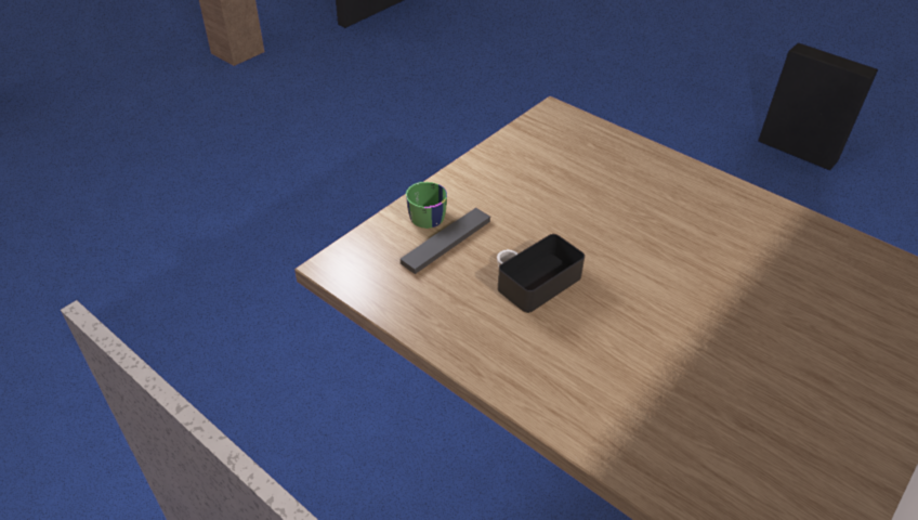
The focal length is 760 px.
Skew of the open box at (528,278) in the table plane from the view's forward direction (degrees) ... 48 deg
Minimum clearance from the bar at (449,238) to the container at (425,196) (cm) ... 1.8 centimeters
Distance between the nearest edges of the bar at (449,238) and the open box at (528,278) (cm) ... 10.5 centimeters
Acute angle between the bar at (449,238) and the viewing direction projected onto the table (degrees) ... 43 deg
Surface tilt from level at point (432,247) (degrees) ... 1 deg
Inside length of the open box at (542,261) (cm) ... 11.6 centimeters
